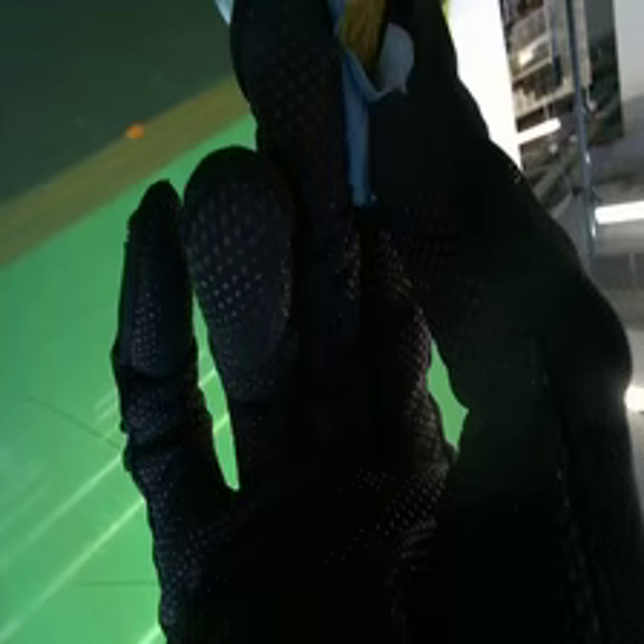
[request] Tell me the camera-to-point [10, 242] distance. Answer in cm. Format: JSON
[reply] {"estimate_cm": 59.8}
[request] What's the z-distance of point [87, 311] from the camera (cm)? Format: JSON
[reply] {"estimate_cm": 64.9}
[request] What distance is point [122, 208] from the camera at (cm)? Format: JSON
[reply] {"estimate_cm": 67.8}
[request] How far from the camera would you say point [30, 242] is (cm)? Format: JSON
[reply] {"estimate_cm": 61.1}
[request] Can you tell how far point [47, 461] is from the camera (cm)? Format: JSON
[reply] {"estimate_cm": 62.2}
